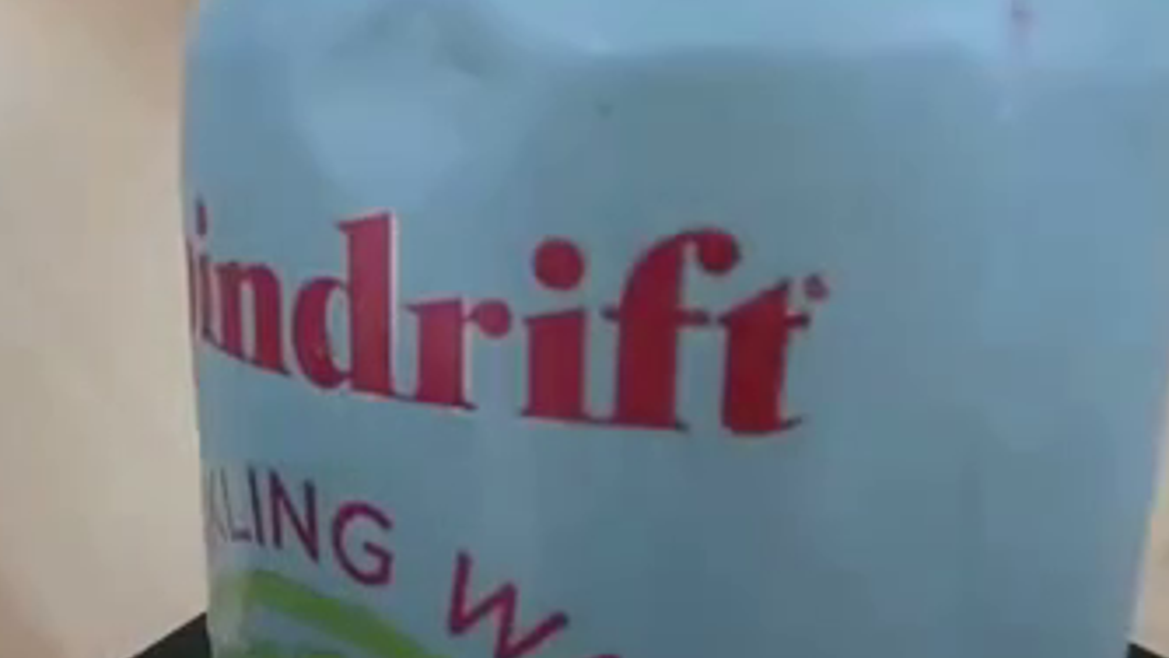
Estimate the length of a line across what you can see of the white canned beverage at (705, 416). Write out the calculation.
Real size ≈ 5.9 cm
Edges: (201, 416), (1160, 416)
Apparent size = 1160 − 201 = 959 px
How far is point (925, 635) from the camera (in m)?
0.06
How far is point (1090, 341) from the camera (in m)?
0.06
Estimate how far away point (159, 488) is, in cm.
23.2
